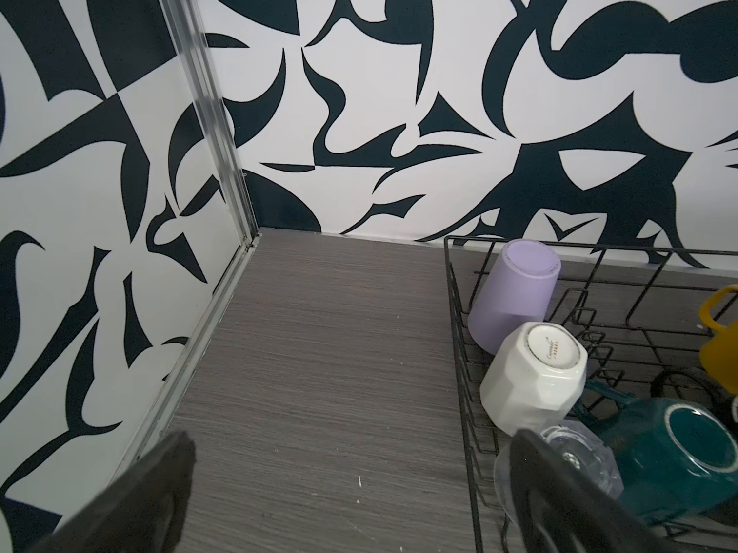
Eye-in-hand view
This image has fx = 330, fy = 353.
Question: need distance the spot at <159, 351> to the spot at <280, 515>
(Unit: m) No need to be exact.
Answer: About 0.27 m.

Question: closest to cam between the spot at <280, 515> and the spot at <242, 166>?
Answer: The spot at <280, 515>.

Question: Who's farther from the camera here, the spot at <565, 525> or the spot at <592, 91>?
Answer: The spot at <592, 91>.

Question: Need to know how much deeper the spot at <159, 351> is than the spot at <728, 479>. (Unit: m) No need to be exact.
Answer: About 0.19 m.

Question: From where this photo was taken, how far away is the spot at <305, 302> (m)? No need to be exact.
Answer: About 0.51 m.

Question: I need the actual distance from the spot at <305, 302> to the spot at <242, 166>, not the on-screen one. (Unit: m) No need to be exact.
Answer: About 0.26 m.

